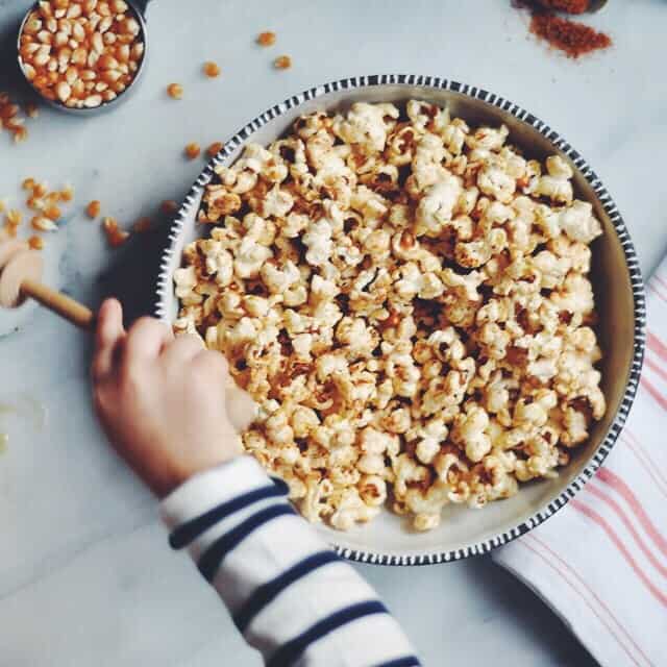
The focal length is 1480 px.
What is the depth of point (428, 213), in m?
0.711
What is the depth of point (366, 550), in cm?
72.1
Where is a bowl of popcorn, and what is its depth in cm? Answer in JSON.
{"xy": [414, 313], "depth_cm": 74.1}
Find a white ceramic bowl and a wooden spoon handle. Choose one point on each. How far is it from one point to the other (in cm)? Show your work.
White ceramic bowl: at (606, 282), depth ≈ 74.1 cm
Wooden spoon handle: at (88, 322), depth ≈ 65.9 cm
Offset across the image ≈ 24.6 cm
Depth offset = 74.1 - 65.9 = 8.2 cm
Total distance = √(offset across the image² + depth offset²) = √(24.6² + 8.2²) = 25.9 cm
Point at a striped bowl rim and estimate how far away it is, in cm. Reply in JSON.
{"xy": [595, 187], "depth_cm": 72.0}
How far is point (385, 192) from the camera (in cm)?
73.7
